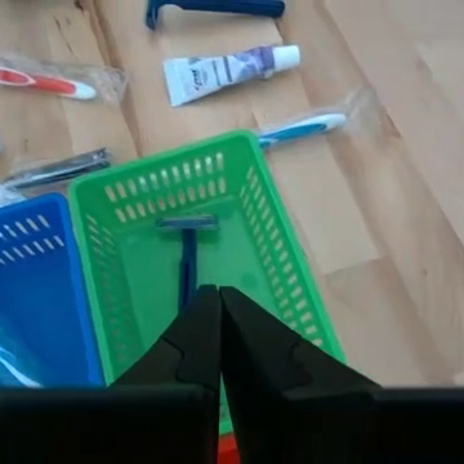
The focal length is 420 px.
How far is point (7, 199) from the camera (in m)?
0.30
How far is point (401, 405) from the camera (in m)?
0.04
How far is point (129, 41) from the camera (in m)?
0.35
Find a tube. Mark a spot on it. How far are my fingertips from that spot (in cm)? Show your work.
Where the fingertips would meet: at (220, 309), depth ≈ 11.0 cm
Tube: at (199, 76), depth ≈ 31.3 cm
Ahead = object depth - fingertip depth = 31.3 - 11.0 = 20.3 cm
Right of the fingertips ≈ 0.3 cm
Down from the fingertips ≈ -13.9 cm
Total distance = √(ahead² + right² + down²) = √(20.3² + 0.3² + (-13.9)²) = 24.6 cm
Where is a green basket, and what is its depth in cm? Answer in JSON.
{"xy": [205, 178], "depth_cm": 26.6}
